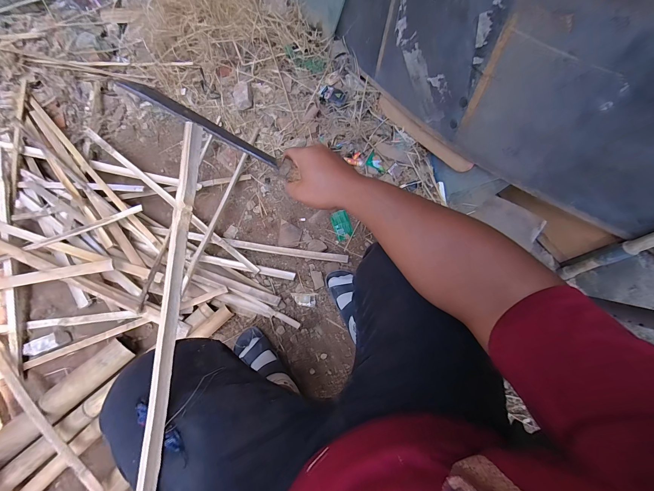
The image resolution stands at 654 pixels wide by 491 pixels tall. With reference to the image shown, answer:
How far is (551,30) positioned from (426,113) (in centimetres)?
35.3

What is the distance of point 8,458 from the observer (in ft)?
2.095

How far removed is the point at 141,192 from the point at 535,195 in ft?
3.729

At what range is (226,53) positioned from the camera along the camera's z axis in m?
1.102

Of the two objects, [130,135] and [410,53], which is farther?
[130,135]

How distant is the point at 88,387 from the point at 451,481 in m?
0.830

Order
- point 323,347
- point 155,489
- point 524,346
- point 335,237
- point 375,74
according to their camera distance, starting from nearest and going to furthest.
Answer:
point 524,346
point 155,489
point 323,347
point 335,237
point 375,74

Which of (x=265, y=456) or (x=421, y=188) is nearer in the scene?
(x=265, y=456)

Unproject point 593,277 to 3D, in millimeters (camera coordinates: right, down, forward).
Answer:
(753, 89, 779)

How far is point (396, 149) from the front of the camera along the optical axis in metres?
0.958

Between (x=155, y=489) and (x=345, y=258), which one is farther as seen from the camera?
(x=345, y=258)

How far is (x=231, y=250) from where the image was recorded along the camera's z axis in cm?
81.2

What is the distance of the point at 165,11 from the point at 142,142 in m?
0.535

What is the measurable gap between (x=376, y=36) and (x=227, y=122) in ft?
2.029

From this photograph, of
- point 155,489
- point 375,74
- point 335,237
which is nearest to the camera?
point 155,489

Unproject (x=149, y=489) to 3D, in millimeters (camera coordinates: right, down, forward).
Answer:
(-197, 269, 305)

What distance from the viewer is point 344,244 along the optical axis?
87.7 centimetres

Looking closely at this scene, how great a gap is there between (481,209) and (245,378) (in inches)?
31.20

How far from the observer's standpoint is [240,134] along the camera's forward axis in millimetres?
1042

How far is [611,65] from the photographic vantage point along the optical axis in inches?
18.95

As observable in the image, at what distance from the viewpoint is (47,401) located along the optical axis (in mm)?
660

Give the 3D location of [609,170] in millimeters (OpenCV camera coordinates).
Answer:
(576, -152, 563)

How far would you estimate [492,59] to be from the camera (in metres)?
0.628
